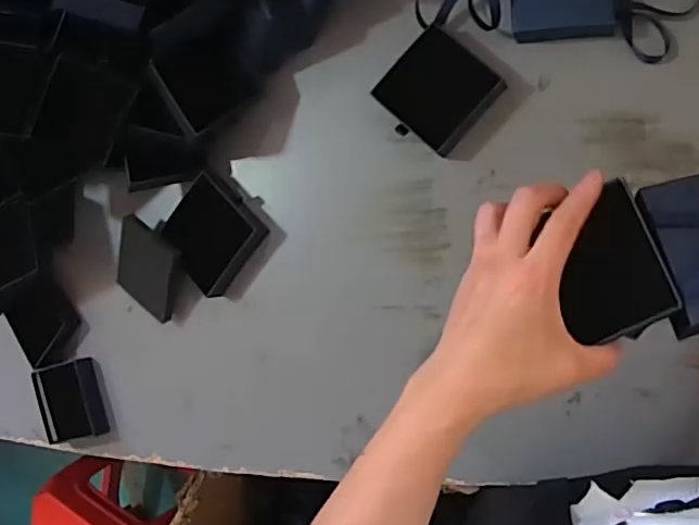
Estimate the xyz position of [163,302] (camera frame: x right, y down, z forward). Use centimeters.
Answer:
(-19.4, 4.0, 67.3)

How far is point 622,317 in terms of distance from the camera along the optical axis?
14.52 inches

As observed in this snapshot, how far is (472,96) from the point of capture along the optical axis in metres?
0.569

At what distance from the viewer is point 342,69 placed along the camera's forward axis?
63.1cm

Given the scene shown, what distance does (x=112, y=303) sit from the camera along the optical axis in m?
0.730

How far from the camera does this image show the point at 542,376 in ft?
1.140

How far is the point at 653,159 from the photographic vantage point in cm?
53.8

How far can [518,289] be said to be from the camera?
354mm

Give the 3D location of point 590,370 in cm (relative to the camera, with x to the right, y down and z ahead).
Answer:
(13.3, 6.1, 35.5)

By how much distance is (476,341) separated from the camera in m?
0.357

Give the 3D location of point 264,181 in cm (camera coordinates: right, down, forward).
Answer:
(-8.7, -7.8, 66.8)

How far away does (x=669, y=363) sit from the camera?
0.533 meters
